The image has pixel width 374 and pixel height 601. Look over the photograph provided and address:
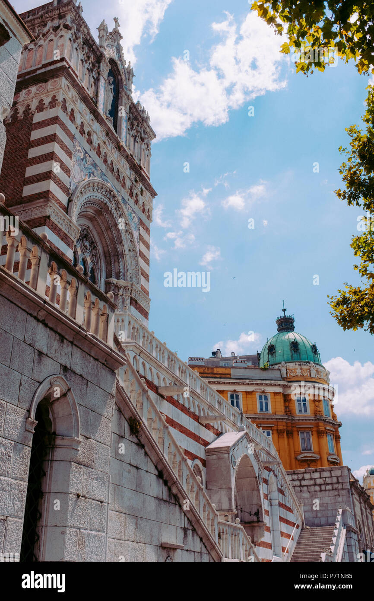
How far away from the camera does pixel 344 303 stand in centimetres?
1327

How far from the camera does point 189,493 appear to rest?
1107 cm

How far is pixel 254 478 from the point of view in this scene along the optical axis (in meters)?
20.5

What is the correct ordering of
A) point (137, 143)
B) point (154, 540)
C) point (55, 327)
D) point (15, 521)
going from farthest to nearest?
point (137, 143) > point (154, 540) > point (55, 327) > point (15, 521)

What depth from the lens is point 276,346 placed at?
191ft

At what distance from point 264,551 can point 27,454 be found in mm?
17360

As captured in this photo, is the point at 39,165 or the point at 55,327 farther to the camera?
the point at 39,165

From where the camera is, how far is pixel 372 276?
13.4 meters

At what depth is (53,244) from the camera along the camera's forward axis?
15.2 metres

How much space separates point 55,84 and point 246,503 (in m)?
16.6

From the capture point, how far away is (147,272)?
22.0 m

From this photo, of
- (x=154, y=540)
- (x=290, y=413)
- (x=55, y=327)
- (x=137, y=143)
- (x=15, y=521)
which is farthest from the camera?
(x=290, y=413)

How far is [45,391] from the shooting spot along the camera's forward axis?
695cm

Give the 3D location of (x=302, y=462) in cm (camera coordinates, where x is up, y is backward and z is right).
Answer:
(-1458, -4747, 1039)

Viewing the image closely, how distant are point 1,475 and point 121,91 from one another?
19462 mm

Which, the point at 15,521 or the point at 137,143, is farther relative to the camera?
the point at 137,143

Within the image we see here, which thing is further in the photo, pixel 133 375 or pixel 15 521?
pixel 133 375

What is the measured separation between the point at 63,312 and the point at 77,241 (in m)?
11.4

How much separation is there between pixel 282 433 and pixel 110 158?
3547cm

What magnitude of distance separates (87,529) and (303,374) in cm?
4767

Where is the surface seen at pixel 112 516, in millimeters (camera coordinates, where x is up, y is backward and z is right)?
(-3263, -7969, -1131)

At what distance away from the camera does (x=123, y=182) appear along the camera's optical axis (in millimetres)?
21141

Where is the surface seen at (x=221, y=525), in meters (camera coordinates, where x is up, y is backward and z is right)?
(-5.21, -12.23, 0.80)
